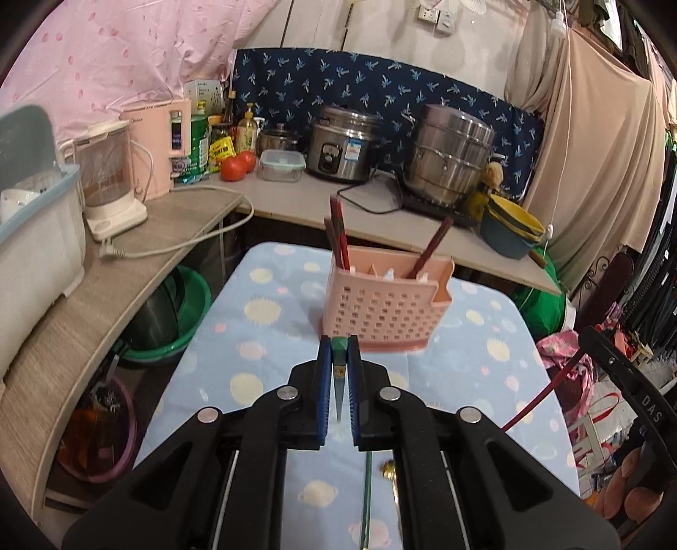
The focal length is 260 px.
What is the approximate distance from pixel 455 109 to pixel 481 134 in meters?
0.111

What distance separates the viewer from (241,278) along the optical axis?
0.474m

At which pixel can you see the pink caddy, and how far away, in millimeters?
(381, 305), 336 millimeters

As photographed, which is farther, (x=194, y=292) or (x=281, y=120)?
(x=281, y=120)

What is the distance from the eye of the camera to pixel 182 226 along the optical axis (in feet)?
1.473

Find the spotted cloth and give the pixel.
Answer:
[262,339]

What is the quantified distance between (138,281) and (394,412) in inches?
16.05

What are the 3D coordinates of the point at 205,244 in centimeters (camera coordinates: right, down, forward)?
(-38.0, -8.6, 66.7)

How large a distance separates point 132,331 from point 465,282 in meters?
0.820

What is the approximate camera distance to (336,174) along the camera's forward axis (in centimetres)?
83.8

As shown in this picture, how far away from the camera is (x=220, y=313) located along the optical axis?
0.397 metres

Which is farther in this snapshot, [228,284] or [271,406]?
[228,284]

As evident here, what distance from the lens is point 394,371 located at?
371 millimetres

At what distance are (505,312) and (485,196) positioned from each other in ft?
1.739

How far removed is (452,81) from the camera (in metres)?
0.792

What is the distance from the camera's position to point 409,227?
0.713 m

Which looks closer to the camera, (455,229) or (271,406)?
(271,406)

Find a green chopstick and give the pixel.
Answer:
[339,394]

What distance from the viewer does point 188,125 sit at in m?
0.482

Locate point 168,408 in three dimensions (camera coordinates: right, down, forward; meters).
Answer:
(-0.220, 0.172, 0.249)
